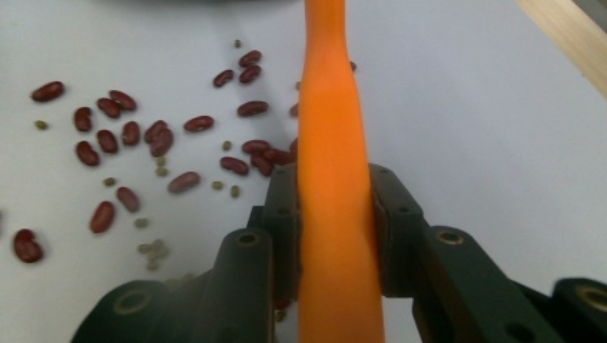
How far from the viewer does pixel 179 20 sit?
0.674ft

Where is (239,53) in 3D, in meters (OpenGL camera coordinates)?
(-0.041, 0.075, -0.199)

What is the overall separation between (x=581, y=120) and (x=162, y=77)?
0.274 metres

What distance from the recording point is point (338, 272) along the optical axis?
7.5 centimetres

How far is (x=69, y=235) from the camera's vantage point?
14.1cm

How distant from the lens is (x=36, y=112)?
0.165 meters

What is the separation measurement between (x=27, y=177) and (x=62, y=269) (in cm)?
5.1

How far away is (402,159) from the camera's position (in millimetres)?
179

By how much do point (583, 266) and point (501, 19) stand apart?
0.626 feet

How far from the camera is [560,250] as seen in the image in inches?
6.56

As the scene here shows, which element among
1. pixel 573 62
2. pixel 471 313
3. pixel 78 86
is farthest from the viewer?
pixel 573 62

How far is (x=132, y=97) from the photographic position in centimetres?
17.6

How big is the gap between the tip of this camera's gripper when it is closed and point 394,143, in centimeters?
8.7

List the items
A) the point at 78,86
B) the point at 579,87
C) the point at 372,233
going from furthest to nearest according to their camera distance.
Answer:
1. the point at 579,87
2. the point at 78,86
3. the point at 372,233

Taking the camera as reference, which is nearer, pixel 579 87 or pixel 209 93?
pixel 209 93

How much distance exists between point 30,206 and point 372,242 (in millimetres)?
158

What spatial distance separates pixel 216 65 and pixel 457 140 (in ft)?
0.510

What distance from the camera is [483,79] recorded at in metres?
0.215

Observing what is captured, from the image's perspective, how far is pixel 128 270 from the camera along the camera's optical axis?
0.137 m

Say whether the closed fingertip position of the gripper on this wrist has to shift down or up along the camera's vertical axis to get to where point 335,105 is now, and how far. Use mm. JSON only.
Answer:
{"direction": "up", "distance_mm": 24}

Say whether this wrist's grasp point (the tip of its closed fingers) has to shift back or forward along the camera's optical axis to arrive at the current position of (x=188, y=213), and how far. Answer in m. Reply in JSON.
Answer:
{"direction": "forward", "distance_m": 0.039}

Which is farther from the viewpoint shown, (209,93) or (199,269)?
(209,93)

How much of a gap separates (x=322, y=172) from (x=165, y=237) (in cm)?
9.9

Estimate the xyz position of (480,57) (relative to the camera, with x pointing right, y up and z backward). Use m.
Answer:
(0.129, 0.082, -0.224)

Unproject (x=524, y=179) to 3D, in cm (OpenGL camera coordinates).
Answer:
(13.2, -0.5, -18.3)

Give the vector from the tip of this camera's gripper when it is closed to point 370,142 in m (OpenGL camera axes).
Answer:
(0.030, 0.023, -0.070)
